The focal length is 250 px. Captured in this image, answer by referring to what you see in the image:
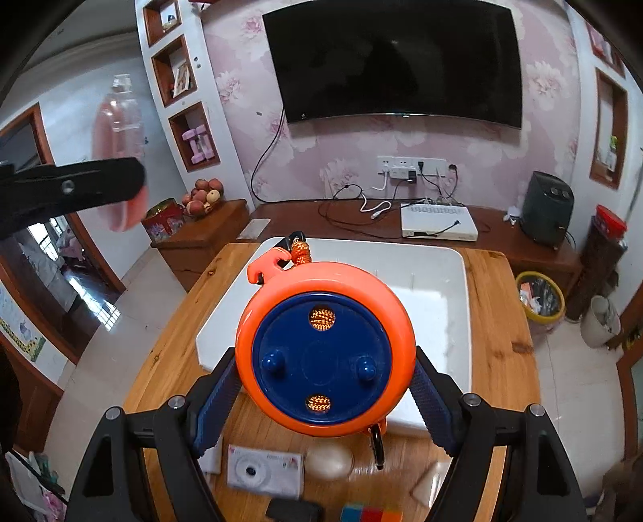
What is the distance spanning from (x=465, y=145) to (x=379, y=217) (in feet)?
1.86

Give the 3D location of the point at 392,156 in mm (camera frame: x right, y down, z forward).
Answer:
(325, -616, 1054)

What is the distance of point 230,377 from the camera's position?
0.296 ft

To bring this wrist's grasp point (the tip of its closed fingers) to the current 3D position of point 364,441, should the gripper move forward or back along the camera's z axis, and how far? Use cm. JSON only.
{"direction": "forward", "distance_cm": 11.7}

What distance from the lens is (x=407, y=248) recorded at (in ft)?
1.13

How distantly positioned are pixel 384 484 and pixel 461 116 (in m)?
1.21

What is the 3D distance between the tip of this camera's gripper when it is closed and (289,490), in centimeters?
20.0

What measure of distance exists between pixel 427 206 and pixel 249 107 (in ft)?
3.42

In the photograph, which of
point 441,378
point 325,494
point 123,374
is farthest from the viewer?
point 123,374

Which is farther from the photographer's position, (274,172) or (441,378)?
(274,172)

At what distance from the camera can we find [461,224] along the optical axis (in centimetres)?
91.9

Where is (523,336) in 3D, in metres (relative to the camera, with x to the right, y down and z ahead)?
(0.306, 0.082, 0.288)

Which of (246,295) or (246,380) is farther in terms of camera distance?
(246,295)

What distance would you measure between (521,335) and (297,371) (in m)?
0.37

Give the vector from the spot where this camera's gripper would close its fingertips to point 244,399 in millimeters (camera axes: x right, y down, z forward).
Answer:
(-114, 124, 176)

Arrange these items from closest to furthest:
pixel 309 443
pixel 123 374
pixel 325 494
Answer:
pixel 325 494, pixel 309 443, pixel 123 374

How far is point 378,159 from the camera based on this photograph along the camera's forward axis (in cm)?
108.4

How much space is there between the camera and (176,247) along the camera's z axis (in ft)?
3.72

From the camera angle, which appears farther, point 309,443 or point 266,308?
point 309,443

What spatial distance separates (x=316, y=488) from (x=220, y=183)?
56.31 inches

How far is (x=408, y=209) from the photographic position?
106.3 cm

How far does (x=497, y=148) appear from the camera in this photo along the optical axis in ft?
2.72

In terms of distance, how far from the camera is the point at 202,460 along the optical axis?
215 mm

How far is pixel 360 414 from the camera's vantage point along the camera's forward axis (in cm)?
9.1

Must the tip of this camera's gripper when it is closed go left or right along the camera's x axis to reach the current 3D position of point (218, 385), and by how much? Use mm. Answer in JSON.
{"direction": "left", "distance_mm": 41}

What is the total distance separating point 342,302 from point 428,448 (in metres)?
0.25

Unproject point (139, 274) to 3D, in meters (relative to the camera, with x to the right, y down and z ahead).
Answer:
(-1.785, -0.094, 1.893)
